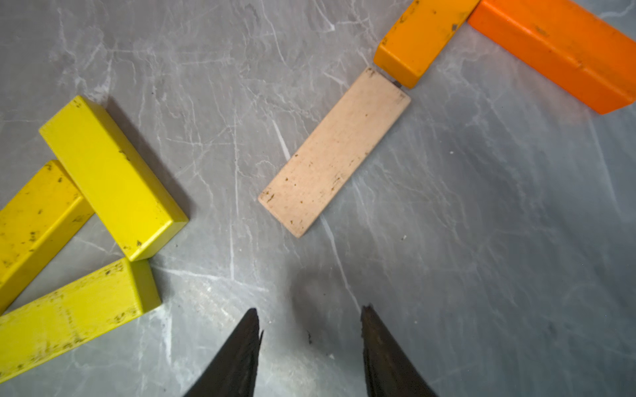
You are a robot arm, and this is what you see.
Question: Jaw opening for the tan plank located at (352, 128)?
Answer: Around 0.029 m.

Question: What is the distance between the tan plank located at (352, 128) and the yellow plank located at (142, 217), measured point to point?
Answer: Around 0.118 m.

Question: What's the biggest dimension of the tan plank located at (352, 128)?
Answer: Around 0.091 m.

